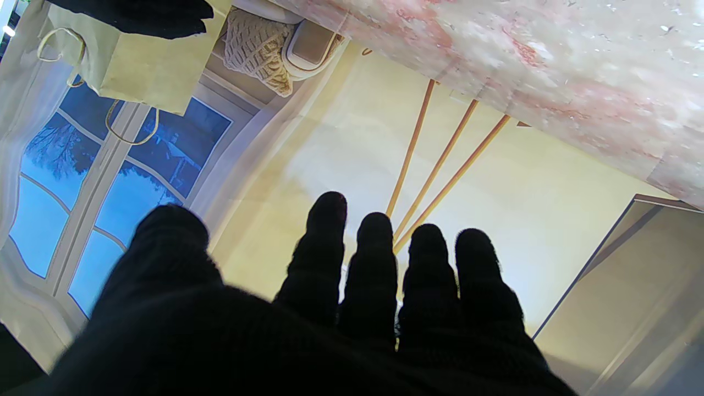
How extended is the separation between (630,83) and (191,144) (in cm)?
75.3

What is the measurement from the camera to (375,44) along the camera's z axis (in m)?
0.607

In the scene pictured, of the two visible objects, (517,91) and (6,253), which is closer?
(517,91)

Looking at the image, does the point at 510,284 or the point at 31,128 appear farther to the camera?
the point at 31,128

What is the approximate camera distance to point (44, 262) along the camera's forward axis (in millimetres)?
709

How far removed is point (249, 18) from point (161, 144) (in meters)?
0.365

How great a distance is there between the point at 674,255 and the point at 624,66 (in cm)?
38.1

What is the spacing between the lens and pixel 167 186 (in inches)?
27.20

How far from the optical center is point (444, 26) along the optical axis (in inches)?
14.24

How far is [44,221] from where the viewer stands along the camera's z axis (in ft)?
2.357

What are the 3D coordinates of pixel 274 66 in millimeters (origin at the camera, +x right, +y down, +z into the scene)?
(-191, -301, 711)

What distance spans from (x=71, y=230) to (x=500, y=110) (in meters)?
0.991

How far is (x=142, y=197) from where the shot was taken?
2.288 feet

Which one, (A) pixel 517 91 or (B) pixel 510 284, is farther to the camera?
(B) pixel 510 284

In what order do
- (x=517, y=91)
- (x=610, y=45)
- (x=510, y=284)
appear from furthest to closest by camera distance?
(x=510, y=284) → (x=517, y=91) → (x=610, y=45)

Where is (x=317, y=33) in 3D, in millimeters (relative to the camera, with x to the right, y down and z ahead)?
(-88, -377, 706)

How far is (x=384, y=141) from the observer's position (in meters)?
0.650

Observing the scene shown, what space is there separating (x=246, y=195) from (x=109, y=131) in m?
0.392

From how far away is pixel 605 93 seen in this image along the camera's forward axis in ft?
0.987

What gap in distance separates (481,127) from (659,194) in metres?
0.285

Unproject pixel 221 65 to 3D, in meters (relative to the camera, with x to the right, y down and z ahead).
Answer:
(-0.318, -0.307, 0.713)

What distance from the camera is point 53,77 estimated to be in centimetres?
74.2

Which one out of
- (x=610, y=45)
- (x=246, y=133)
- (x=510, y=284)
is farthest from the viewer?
(x=246, y=133)
